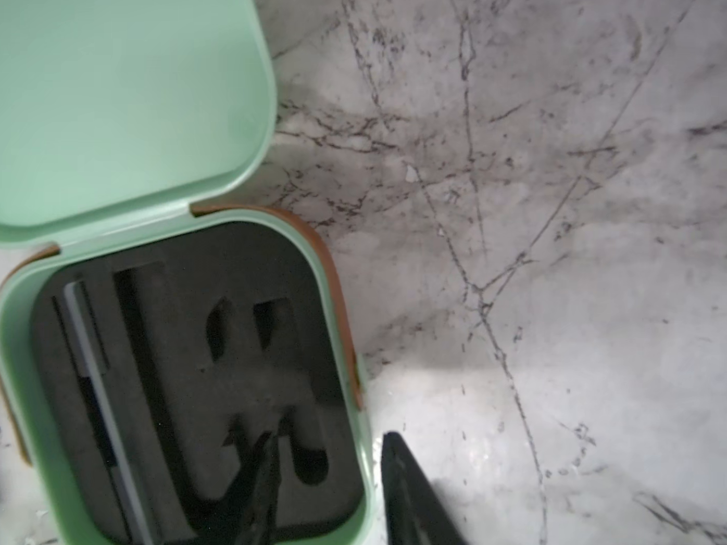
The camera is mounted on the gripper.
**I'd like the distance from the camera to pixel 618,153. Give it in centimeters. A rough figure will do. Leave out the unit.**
11

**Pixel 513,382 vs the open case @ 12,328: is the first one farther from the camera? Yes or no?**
Yes

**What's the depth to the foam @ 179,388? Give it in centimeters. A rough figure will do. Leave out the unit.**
10

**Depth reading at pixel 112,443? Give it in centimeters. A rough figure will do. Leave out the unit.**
10

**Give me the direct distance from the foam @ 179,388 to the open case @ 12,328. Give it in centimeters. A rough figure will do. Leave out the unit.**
5

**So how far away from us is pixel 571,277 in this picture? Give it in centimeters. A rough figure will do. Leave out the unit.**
12

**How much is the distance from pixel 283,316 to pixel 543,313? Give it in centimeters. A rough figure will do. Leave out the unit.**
8

